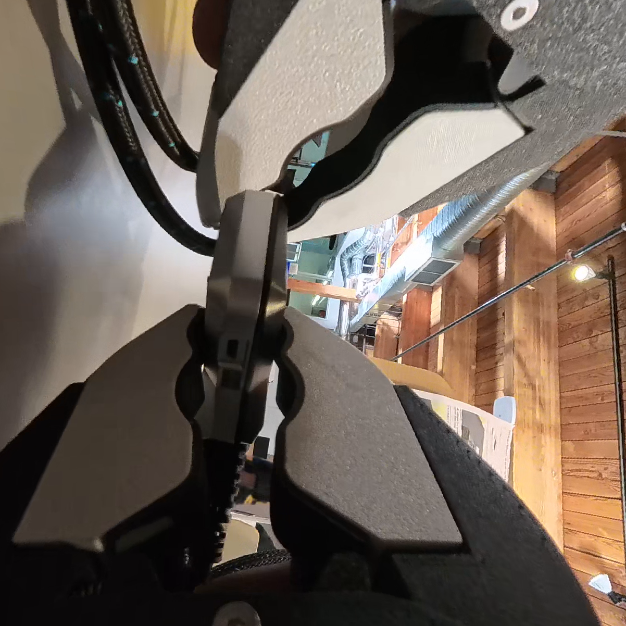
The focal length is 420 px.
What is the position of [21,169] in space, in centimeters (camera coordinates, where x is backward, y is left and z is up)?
(-8.2, 6.3, 3.0)

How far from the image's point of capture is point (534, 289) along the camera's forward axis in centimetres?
403.4

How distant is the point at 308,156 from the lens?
0.483m

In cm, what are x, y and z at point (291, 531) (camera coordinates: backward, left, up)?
(-7.2, 0.5, -3.9)

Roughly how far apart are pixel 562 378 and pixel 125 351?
13.847 feet

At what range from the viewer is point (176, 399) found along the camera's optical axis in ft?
0.282

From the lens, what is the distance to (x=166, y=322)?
0.111 m

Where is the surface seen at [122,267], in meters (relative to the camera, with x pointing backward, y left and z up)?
(-0.155, 0.076, 0.017)

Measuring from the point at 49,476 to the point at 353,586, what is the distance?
52mm

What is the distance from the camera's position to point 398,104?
0.381 feet

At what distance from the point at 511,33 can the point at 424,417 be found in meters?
0.076

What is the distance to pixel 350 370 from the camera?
0.330 ft

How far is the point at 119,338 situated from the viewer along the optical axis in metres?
0.163

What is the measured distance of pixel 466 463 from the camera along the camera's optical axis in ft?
0.261

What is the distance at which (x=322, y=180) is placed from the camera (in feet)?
0.454
